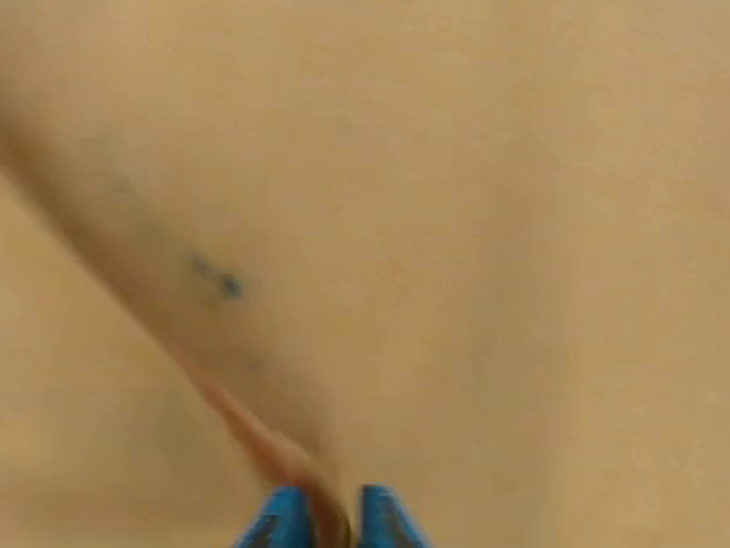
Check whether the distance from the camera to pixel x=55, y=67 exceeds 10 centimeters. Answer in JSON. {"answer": true}
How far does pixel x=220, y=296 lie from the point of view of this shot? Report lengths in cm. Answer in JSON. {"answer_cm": 16.4}
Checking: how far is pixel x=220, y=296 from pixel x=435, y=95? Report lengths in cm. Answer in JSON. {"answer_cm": 5.3}
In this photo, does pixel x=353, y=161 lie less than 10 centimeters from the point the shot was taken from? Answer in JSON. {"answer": false}
